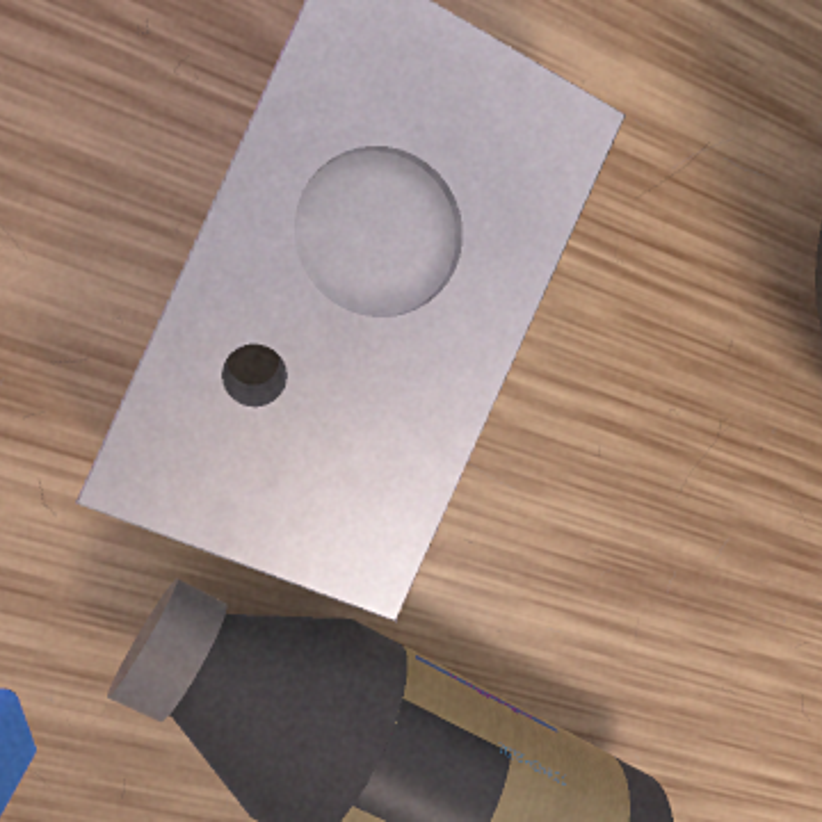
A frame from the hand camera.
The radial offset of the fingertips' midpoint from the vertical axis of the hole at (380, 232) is 69 millimeters.
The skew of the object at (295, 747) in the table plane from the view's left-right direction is 32°.
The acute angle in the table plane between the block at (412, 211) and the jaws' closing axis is 65°.
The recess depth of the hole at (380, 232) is 6 millimeters.
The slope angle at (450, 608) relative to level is 0°.
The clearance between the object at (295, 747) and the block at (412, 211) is 11 millimeters.
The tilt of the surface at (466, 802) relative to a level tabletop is 16°.
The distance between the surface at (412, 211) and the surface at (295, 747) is 120 millimeters.
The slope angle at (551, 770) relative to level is 51°.
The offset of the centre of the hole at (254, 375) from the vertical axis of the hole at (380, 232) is 39 millimeters.
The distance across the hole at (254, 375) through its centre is 13 millimeters.
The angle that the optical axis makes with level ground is 78°.
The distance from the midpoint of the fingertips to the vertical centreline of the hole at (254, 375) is 44 millimeters.
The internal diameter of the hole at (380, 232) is 35 millimeters.
